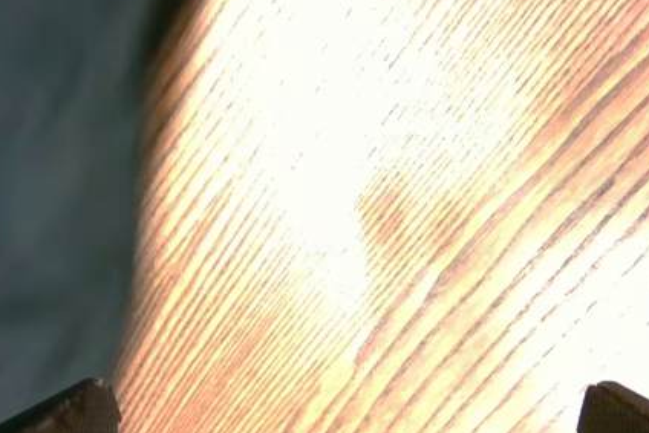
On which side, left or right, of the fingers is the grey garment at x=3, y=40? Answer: left
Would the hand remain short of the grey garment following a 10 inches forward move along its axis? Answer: no
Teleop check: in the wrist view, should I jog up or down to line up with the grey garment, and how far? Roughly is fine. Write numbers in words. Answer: up: two inches
